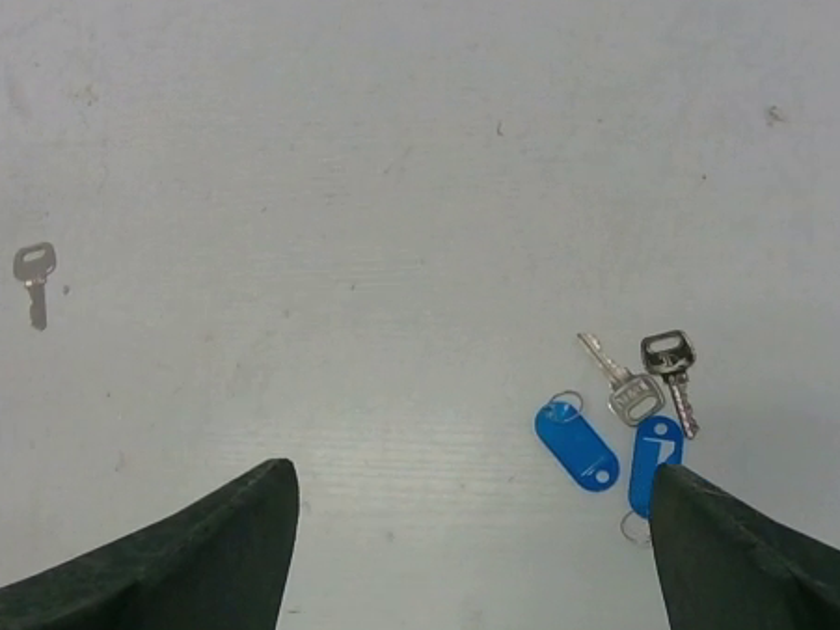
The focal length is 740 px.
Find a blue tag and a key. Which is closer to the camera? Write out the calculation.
Blue tag: pixel (583, 453), depth ≈ 34.4 cm
Key: pixel (32, 260), depth ≈ 41.2 cm
Depths: 34.4 < 41.2
Closer: blue tag
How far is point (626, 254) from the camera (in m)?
0.37
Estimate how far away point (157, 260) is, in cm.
40.2
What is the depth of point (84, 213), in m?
0.41
